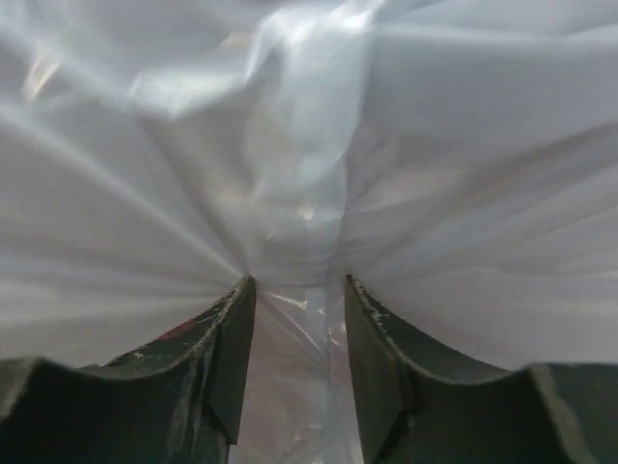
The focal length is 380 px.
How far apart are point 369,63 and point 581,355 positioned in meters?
0.13

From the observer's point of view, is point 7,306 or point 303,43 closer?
point 303,43

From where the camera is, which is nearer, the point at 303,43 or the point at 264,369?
the point at 303,43

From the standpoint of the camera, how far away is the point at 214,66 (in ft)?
0.43

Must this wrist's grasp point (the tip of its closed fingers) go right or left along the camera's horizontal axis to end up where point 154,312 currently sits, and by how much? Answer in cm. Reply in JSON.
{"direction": "left", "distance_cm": 5.8}

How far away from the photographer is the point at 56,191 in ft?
0.46

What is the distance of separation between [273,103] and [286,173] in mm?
24

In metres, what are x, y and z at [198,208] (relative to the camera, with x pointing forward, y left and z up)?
(0.142, 0.042, 0.010)

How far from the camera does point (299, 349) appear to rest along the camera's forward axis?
15.0cm

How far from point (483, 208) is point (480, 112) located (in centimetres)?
3.3

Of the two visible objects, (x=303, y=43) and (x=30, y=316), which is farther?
(x=30, y=316)

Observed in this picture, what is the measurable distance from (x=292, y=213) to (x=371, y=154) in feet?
0.12

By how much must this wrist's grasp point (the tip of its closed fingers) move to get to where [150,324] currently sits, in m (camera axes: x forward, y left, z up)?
(0.001, 0.059, -0.015)

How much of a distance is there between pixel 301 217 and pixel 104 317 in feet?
0.29

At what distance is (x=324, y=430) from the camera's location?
6.06 inches

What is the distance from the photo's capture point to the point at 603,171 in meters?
0.13

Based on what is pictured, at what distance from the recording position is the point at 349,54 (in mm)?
125

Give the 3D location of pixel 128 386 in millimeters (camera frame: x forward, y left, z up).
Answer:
(41, 20, -16)

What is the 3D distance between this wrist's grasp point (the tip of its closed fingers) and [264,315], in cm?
1.8

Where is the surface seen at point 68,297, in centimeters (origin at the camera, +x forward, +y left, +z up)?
(14.9, 9.6, -2.5)

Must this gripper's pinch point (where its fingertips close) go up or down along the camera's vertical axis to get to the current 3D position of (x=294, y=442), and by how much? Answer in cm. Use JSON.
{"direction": "down", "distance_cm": 6.5}

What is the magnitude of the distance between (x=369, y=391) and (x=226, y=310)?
1.74 inches

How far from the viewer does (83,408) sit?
38mm

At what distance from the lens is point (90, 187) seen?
140 millimetres

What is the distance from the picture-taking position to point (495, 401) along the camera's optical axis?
39 mm
